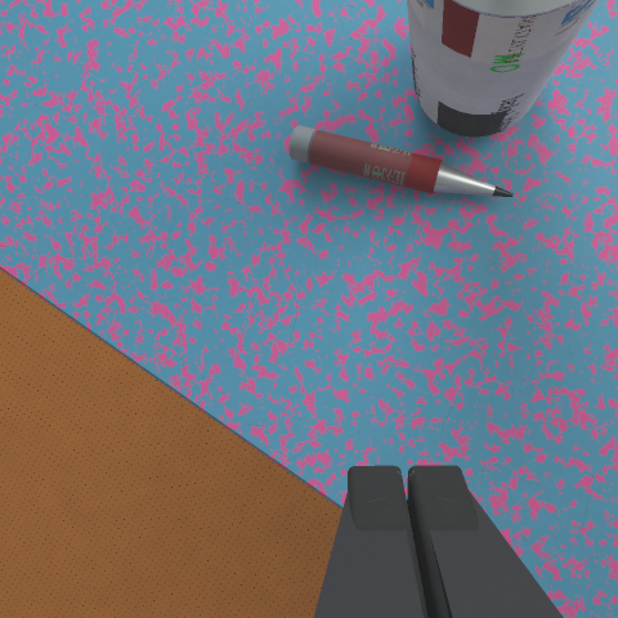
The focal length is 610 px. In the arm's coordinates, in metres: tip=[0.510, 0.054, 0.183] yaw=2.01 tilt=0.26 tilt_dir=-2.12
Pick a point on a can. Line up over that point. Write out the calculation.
Can: at (488, 57)
Where the gripper would land: (420, 347)
Offset right in the image ~ 0.019 m
Offset up in the image ~ 0.090 m
Image right, in the arm's axes = (cos(yaw), sin(yaw)) = (cos(2.01), sin(2.01)) = (-0.425, 0.905)
Image up, in the arm's axes = (-sin(yaw), cos(yaw)) = (-0.905, -0.425)
Move = offset right * image right + offset up * image up = 0.019 * (-0.425, 0.905) + 0.090 * (-0.905, -0.425) = (-0.090, -0.021) m
Goal = tip + move = (0.510, 0.054) + (-0.090, -0.021) = (0.420, 0.033) m
Length of the move = sqrt((-0.090)**2 + (-0.021)**2) = 0.092 m
Lined up to begin with (within 0.02 m)? 0.092 >= 0.02, so no
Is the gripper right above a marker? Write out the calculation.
Marker: at (385, 164)
Where the gripper would land: (420, 347)
Offset right in the image ~ -0.014 m
Offset up in the image ~ 0.078 m
Image right, in the arm's axes = (cos(yaw), sin(yaw)) = (cos(2.01), sin(2.01)) = (-0.425, 0.905)
Image up, in the arm's axes = (-sin(yaw), cos(yaw)) = (-0.905, -0.425)
Move = offset right * image right + offset up * image up = -0.014 * (-0.425, 0.905) + 0.078 * (-0.905, -0.425) = (-0.065, -0.046) m
Goal = tip + move = (0.510, 0.054) + (-0.065, -0.046) = (0.445, 0.008) m
Length of the move = sqrt((-0.065)**2 + (-0.046)**2) = 0.080 m
Lined up (within 0.02 m)? 0.080 >= 0.02, so no
